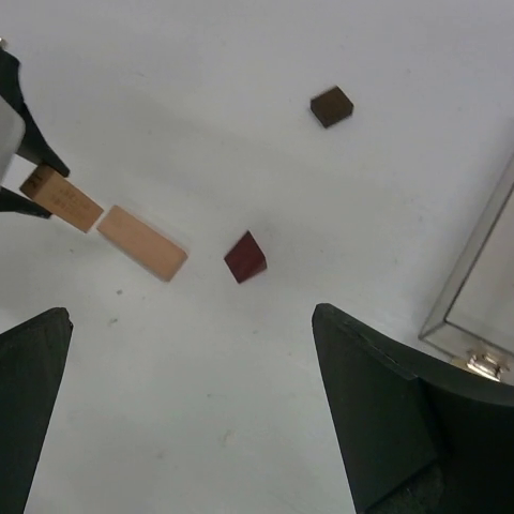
Prompt: Suppose the tan block seen at 131,235 is centered in the frame; which way should the camera turn to center the dark reddish-brown cube seen at 244,259 instead, right or left?
Response: right

Prompt: Of the right or left border of the picture, which does the tan block seen at 131,235 sit nearer to?
Response: left

